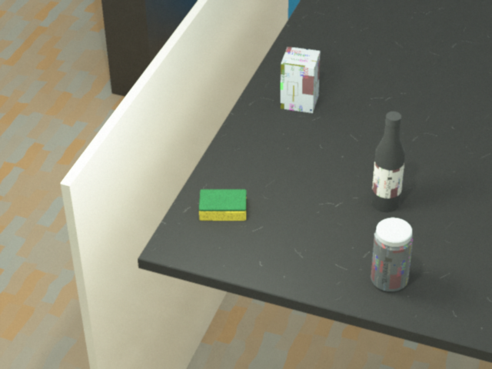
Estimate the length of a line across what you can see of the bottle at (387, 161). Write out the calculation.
Physical span ≈ 5.9 cm
Opposite edges: (374, 160), (403, 163)
Span in the image = √((403 − 374)² + (163 − 160)²) = 29 px
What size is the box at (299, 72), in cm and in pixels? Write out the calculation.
Physical span ≈ 14.4 cm
Opposite edges: (298, 111), (300, 49)
Span in the image = √((300 − 298)² + (111 − 49)²) = 62 px
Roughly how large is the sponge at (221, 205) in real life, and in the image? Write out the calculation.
Physical span ≈ 9.5 cm
Opposite edges: (199, 205), (245, 205)
Span in the image = 245 − 199 = 46 px
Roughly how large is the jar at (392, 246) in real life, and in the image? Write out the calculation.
Physical span ≈ 14.6 cm
Opposite edges: (389, 291), (395, 218)
Span in the image = √((395 − 389)² + (291 − 218)²) = 73 px
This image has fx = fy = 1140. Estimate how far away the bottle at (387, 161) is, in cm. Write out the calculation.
Depth = focal length × physical span ÷ span in the image = 1140 × 5.9 ÷ 29 = 231.9 cm
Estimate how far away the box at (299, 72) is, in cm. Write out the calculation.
Depth = focal length × physical span ÷ span in the image = 1140 × 14.4 ÷ 62 = 264.8 cm
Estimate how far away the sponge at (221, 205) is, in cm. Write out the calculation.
Depth = focal length × physical span ÷ span in the image = 1140 × 9.5 ÷ 46 = 235.4 cm
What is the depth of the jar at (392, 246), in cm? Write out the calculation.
Depth = focal length × physical span ÷ span in the image = 1140 × 14.6 ÷ 73 = 228.0 cm
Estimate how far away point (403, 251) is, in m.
2.131
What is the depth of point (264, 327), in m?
3.325
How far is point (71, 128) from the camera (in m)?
4.041
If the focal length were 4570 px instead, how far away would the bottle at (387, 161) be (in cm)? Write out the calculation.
Depth = focal length × physical span ÷ span in the image = 4570 × 5.9 ÷ 29 = 929.8 cm
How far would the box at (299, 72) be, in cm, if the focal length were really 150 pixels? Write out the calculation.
Depth = focal length × physical span ÷ span in the image = 150 × 14.4 ÷ 62 = 34.8 cm
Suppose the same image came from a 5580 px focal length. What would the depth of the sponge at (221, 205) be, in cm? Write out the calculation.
Depth = focal length × physical span ÷ span in the image = 5580 × 9.5 ÷ 46 = 1152.4 cm
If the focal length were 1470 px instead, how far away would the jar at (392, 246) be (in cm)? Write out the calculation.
Depth = focal length × physical span ÷ span in the image = 1470 × 14.6 ÷ 73 = 294.0 cm
